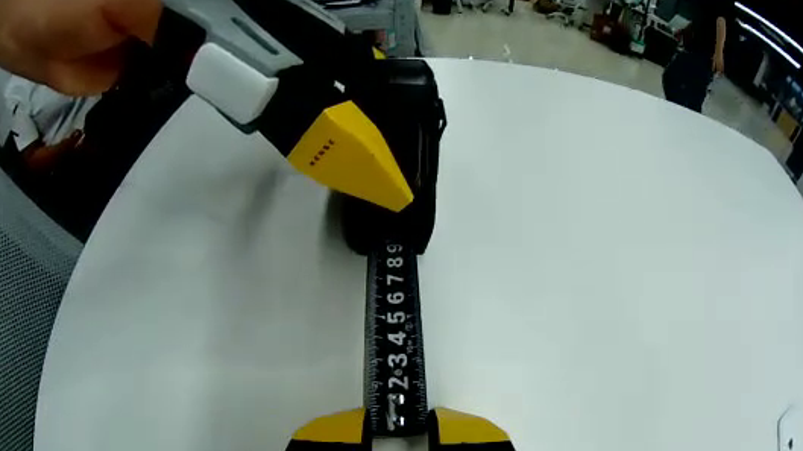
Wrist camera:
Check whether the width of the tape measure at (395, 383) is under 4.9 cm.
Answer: Yes.
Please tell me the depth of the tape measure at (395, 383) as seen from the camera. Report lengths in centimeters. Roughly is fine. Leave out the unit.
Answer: 11
